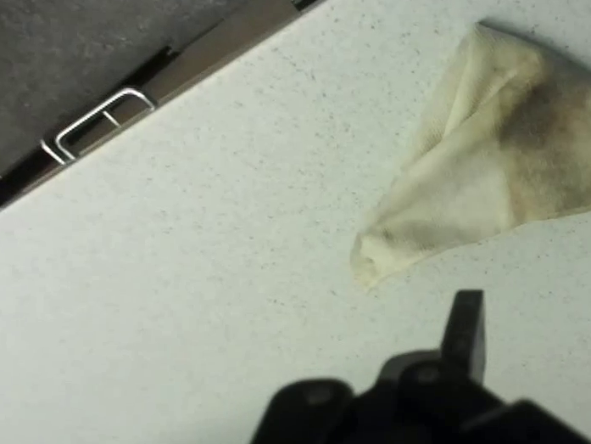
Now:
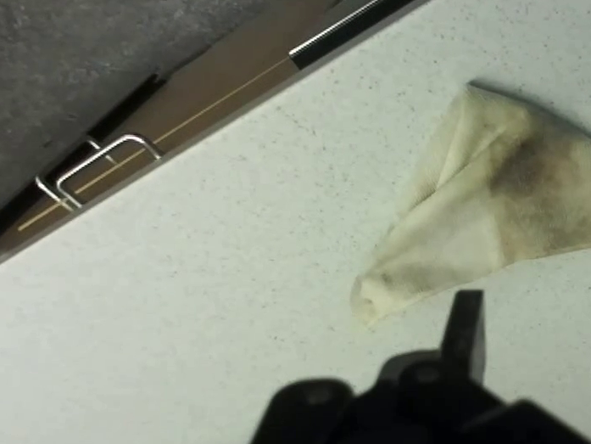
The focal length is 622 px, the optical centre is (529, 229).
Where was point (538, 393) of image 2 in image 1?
[548, 370]
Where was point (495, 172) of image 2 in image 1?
[505, 121]
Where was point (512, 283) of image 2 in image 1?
[521, 247]
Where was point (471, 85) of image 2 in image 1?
[480, 24]
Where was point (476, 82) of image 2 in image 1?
[485, 22]
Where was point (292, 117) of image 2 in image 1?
[289, 59]
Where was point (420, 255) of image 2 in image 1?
[425, 212]
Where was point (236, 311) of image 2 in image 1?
[235, 272]
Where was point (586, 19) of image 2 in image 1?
out of view
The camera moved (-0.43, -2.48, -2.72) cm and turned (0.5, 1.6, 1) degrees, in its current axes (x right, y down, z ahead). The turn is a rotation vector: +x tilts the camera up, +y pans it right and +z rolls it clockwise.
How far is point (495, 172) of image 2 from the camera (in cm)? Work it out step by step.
In image 1: (505, 121)
Lens distortion: small
Corrected for the turn = (505, 121) rotated by (-0.5, -1.6, -1) degrees = (486, 127)
Shift in y = 127 - 172 = -45 px
Pixels from centre = 127 - 229 = -102 px
Depth = (focal length × move down - pixels from centre × move ahead) / shift = (622 × (-2.48) - (-102) × (-2.72)) / (-45) = (-1542.56 - 277.44) / (-45) = -1820 / (-45) = 40.4 cm
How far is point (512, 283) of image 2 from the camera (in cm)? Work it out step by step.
In image 1: (521, 247)
Lens distortion: small
Corrected for the turn = (521, 247) rotated by (-0.5, -1.6, -1) degrees = (504, 253)
Shift in y = 253 - 283 = -30 px
Pixels from centre = 253 - 229 = 24 px
Depth = (focal length × move down - pixels from centre × move ahead) / shift = (622 × (-2.48) - 24 × (-2.72)) / (-30) = (-1542.56 - (-65.28)) / (-30) = -1477.28 / (-30) = 49.2 cm
